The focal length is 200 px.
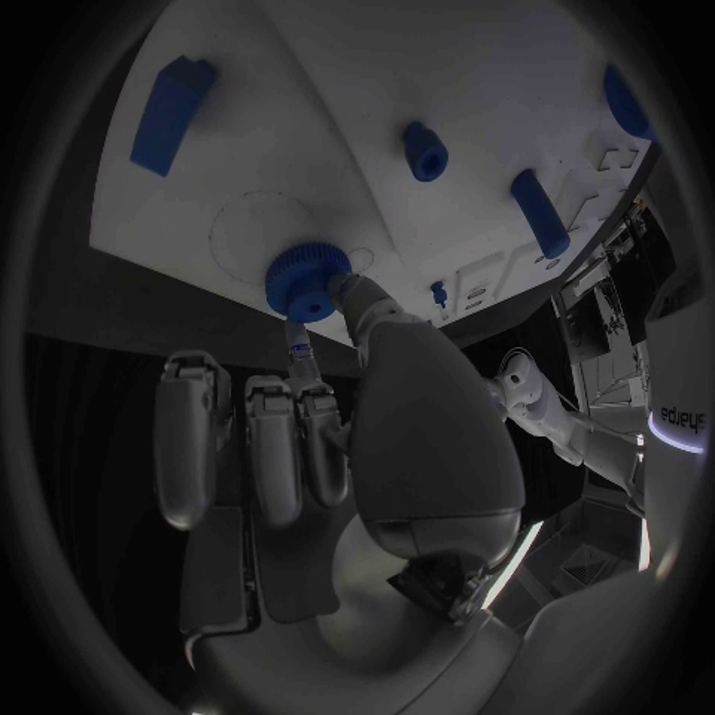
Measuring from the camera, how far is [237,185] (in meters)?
0.067

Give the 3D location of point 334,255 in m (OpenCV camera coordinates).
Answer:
(-0.011, -0.049, 0.117)

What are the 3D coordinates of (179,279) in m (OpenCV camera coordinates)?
(-0.112, -0.040, 0.098)

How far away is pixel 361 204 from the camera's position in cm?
9.2

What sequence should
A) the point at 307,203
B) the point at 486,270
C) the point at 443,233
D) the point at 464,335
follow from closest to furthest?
the point at 307,203, the point at 443,233, the point at 486,270, the point at 464,335

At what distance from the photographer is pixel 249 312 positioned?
0.525 feet

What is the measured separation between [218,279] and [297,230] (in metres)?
0.062

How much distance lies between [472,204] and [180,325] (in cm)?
23.6

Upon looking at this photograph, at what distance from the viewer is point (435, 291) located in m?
0.192

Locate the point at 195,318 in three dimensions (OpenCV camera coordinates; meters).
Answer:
(-0.137, -0.027, 0.143)

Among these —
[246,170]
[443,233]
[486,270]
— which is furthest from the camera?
[486,270]

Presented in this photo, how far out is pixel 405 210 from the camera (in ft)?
0.291

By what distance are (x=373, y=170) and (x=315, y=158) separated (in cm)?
2.4

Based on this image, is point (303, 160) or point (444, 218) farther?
point (444, 218)

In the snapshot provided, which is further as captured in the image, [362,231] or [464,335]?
[464,335]

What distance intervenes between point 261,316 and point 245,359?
10.1cm

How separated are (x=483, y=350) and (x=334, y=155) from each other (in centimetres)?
132.1

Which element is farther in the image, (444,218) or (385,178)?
(444,218)

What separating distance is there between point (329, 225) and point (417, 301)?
0.150 m

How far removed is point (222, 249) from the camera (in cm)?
9.3

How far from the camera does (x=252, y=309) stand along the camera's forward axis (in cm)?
15.7

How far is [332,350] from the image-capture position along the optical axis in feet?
1.021

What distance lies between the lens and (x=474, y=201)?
0.086m
